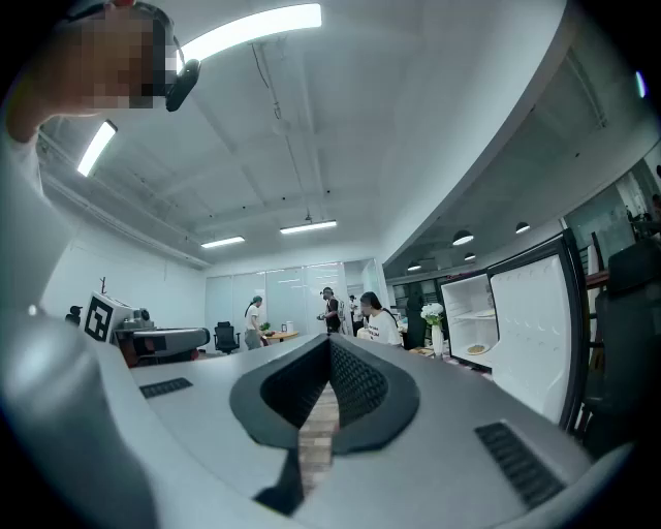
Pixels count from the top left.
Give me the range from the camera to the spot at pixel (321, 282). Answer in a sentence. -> Along the camera's viewing axis, the spot at pixel (321, 282) is 406 cm out.
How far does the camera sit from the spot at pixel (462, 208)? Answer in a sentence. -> The estimated depth of the spot at pixel (462, 208) from the camera is 301 cm.
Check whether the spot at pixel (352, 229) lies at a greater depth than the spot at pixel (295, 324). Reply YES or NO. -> YES
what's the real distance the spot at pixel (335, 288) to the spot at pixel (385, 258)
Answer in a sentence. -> distance from the spot at pixel (335, 288) to the spot at pixel (385, 258) is roughly 153 cm
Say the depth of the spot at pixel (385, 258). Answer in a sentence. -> The picture puts the spot at pixel (385, 258) at a depth of 395 cm.
